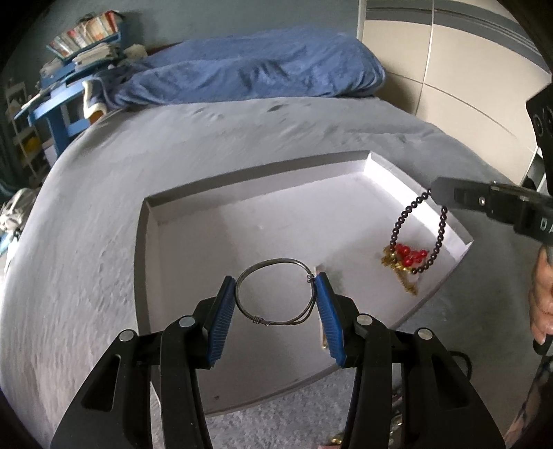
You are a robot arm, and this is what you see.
**Question:** When you look at this picture and think about how far things are from the camera, which would you say is nearer, the spot at pixel column 159, row 270 or the spot at pixel column 352, row 336? Tell me briefly.
**Answer:** The spot at pixel column 352, row 336, it seems.

**Question:** Depth reading at the spot at pixel column 266, row 60? Answer in cm. Answer in a sentence.
**Answer:** The spot at pixel column 266, row 60 sits about 71.5cm away.

**Question:** Which of the two, the spot at pixel column 308, row 271 or the spot at pixel column 351, row 157, is further from the camera? Answer in a sentence.
**Answer:** That's the spot at pixel column 351, row 157.

**Question:** What's the distance between the spot at pixel column 397, row 369 and the spot at pixel column 266, row 60? Answer in cm. Answer in a sentence.
**Answer:** My estimate is 103.4cm.

**Question:** Is the spot at pixel column 242, row 73 at a shallower depth than the spot at pixel column 397, row 369? Answer yes or no.
**Answer:** no

**Question:** Length of the straight line joining the spot at pixel column 242, row 73 and the spot at pixel column 351, row 157? Answer in cm. Tell me briefly.
**Answer:** Just about 72.6cm.

